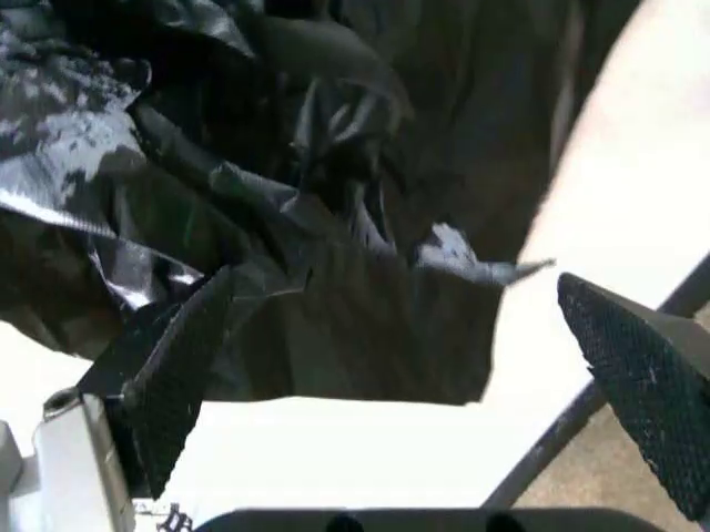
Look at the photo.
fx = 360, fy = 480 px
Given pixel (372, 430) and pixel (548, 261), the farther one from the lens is pixel (372, 430).
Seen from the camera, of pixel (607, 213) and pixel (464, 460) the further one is pixel (464, 460).
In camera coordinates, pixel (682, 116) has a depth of 30.2 centimeters.
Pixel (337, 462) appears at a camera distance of 54.7 centimeters.
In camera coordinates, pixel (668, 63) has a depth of 27.5 centimeters.
